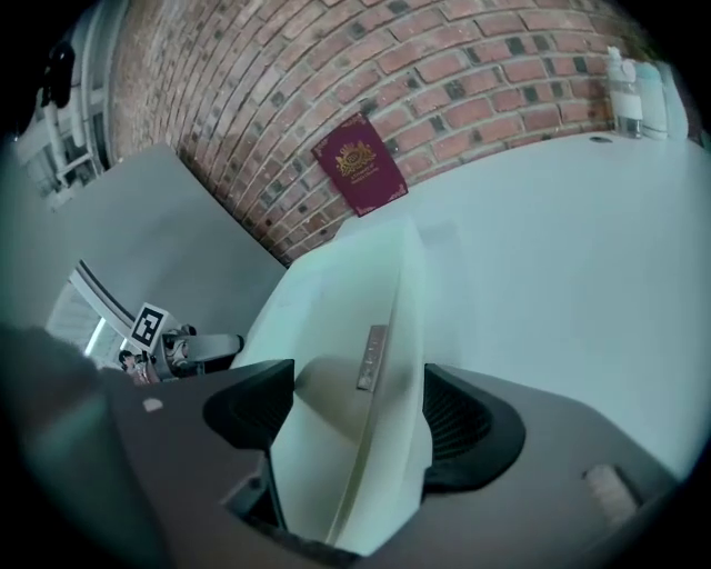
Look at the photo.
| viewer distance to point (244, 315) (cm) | 52 |
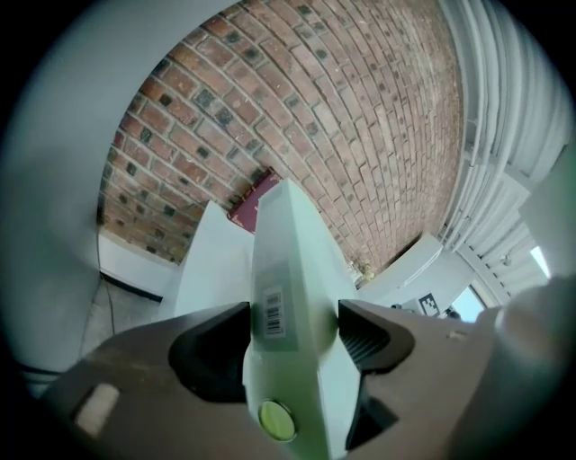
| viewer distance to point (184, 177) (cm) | 34 |
